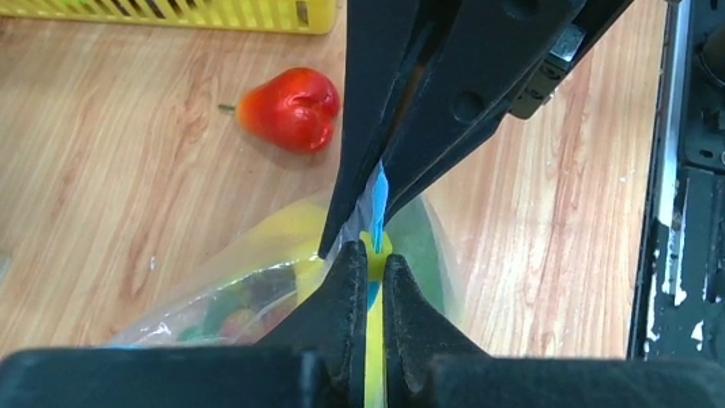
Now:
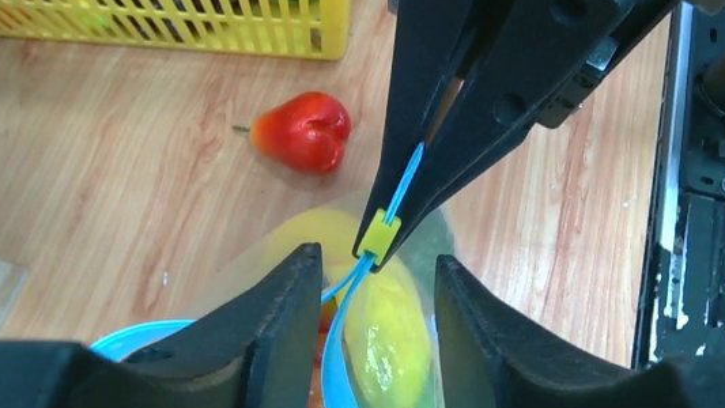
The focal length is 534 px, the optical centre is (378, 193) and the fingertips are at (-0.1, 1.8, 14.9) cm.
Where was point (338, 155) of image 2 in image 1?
[327, 133]
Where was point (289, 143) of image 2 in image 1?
[276, 121]
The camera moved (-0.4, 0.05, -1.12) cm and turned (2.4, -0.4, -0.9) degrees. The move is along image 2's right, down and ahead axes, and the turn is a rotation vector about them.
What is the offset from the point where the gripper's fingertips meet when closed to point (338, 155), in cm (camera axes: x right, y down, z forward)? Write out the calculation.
Same point in image 1: (327, 133)
Lens distortion: small
Corrected for the turn = (327, 133) rotated by (-2.4, 0.4, 0.9) degrees = (332, 155)
Shift in x = 332 − 338 = -6 px, too small to triangulate
Estimated depth ≈ 40.7 cm
Right of the camera = (x − centre x) × depth ÷ focal length = (338 − 378) × 40.7 ÷ 534 = -3.0 cm
Down from the camera = (y − centre y) × depth ÷ focal length = (155 − 193) × 40.7 ÷ 534 = -2.9 cm
From the fingertips = (right, down, depth) − fingertips = (-3.0, -2.9, 40.7) − (-0.1, 1.8, 14.9) = (-2.9, -4.7, 25.8) cm
Between the fingers? no
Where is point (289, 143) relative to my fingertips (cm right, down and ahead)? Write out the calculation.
Same point in image 1: (276, 121)
Lens distortion: small
Corrected for the turn = (276, 121) rotated by (-2.4, 0.4, 0.9) degrees = (281, 142)
Shift in x = 281 − 289 = -8 px, too small to triangulate
Estimated depth ≈ 39.2 cm
Right of the camera = (x − centre x) × depth ÷ focal length = (289 − 378) × 39.2 ÷ 534 = -6.5 cm
Down from the camera = (y − centre y) × depth ÷ focal length = (143 − 193) × 39.2 ÷ 534 = -3.7 cm
From the fingertips = (right, down, depth) − fingertips = (-6.5, -3.7, 39.2) − (-0.1, 1.8, 14.9) = (-6.4, -5.5, 24.3) cm
Between the fingers? no
